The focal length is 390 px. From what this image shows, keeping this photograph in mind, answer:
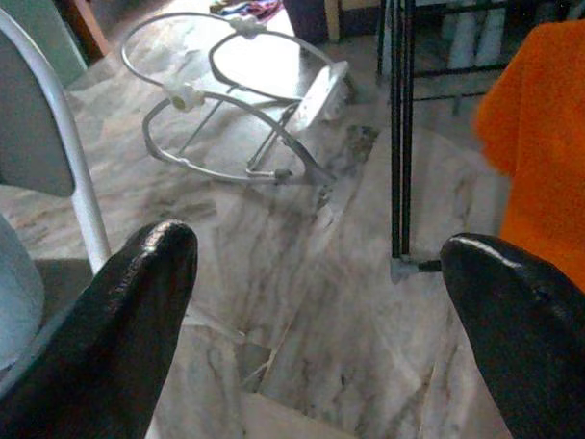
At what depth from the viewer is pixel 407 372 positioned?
756 mm

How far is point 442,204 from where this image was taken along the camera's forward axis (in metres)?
0.993

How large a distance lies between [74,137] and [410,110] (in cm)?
53.8

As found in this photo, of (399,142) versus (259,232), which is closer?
(399,142)

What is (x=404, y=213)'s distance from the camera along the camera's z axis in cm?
77.7

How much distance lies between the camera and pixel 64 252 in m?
1.076

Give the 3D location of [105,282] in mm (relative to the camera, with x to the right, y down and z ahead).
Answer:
(-32, 11, 67)

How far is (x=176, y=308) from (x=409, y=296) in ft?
2.722

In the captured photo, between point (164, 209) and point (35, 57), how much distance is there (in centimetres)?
81.4

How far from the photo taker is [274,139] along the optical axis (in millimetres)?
1242

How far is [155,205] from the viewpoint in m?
1.144

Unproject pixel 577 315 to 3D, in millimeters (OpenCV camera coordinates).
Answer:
(47, 16, 63)

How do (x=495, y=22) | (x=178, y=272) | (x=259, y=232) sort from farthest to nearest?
(x=495, y=22) > (x=259, y=232) > (x=178, y=272)

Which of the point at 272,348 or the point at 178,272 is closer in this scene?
the point at 178,272

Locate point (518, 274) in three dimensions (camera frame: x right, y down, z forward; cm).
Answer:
(4.3, 1.1, 7.4)

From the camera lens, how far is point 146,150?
4.298 ft

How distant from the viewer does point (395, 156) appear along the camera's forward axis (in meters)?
0.727

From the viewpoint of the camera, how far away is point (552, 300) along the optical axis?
0.066 m

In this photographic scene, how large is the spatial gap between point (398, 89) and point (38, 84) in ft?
1.756

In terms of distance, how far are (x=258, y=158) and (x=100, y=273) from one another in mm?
1145

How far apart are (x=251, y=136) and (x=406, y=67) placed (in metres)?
0.703

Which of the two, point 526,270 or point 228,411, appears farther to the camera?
point 228,411

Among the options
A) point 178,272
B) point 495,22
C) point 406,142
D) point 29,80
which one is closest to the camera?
point 178,272
